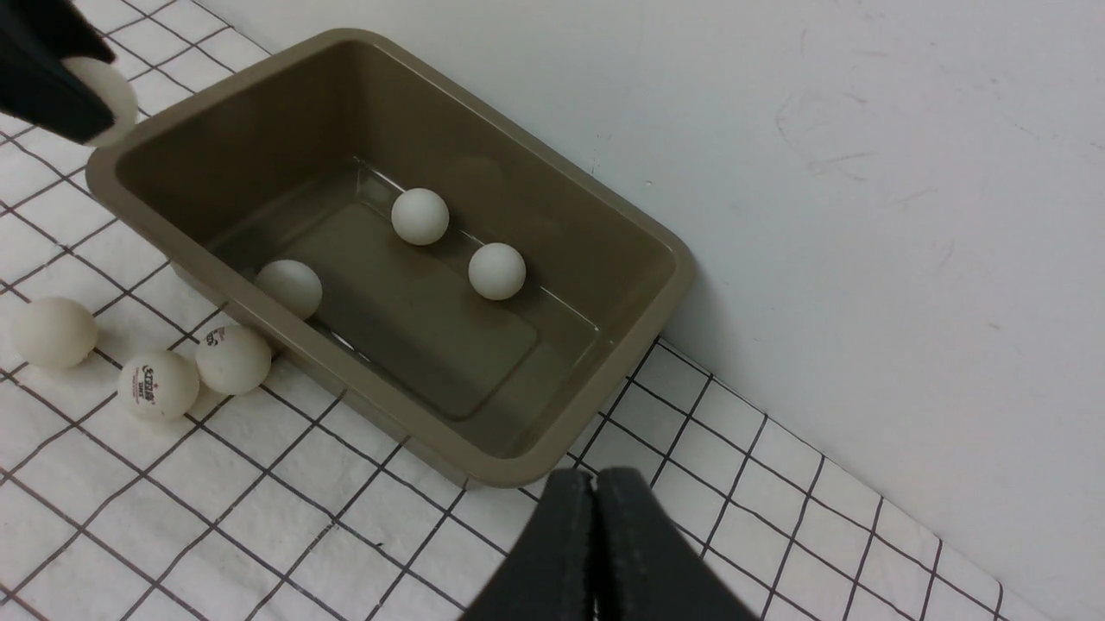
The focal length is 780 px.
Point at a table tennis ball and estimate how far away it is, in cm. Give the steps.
Position in the image: (55, 333)
Opposite edges: (54, 297), (54, 368)
Size in the image = 368 - 297 = 71 px
Actual size ~ 3.9 cm
Depth = focal length * actual size / size in the image = 780 * 3.9 / 71 = 42.8 cm
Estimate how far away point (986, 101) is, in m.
0.371
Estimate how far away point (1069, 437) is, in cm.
45.0
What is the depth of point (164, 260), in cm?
50.2
